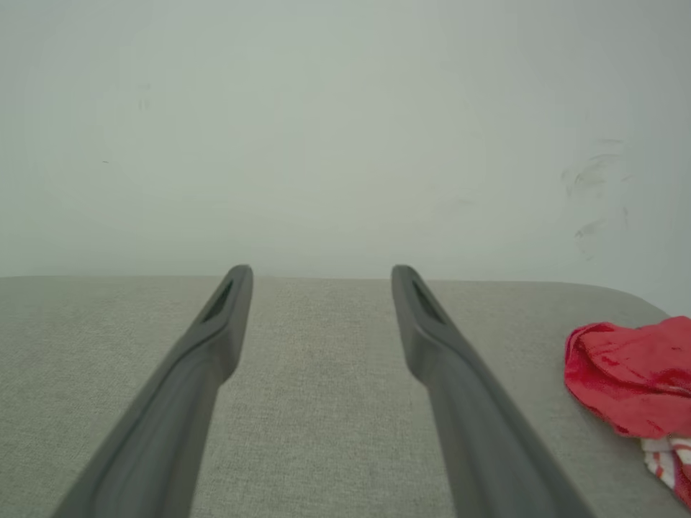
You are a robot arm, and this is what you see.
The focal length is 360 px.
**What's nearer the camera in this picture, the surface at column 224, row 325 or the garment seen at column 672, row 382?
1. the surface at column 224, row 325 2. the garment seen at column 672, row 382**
1. the surface at column 224, row 325

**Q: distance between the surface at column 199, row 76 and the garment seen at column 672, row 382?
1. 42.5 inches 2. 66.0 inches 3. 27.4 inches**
3. 27.4 inches

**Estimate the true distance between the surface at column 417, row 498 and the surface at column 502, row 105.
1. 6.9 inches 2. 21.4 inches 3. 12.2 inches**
2. 21.4 inches

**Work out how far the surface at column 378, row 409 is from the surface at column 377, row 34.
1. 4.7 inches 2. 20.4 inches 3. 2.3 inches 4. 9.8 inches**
2. 20.4 inches

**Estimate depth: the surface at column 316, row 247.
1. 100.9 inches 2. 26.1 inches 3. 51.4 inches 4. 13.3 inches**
2. 26.1 inches

